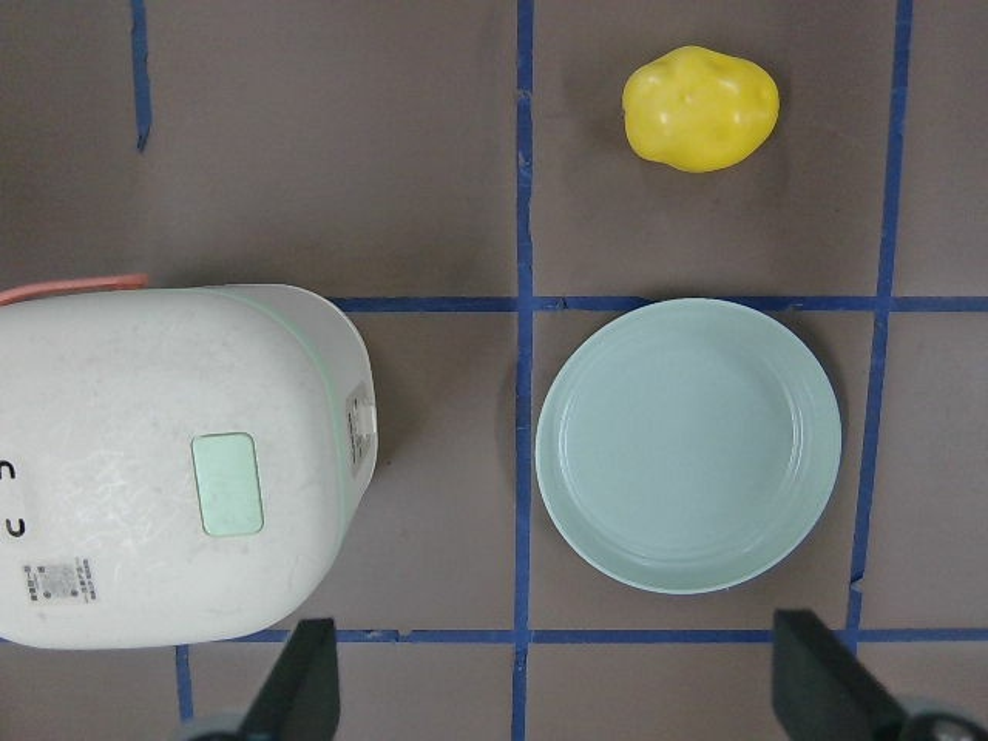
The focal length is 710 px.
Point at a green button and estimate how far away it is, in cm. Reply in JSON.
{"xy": [224, 459], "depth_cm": 30.7}
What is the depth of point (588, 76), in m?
0.459
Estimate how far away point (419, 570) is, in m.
0.514
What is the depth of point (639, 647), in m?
0.524
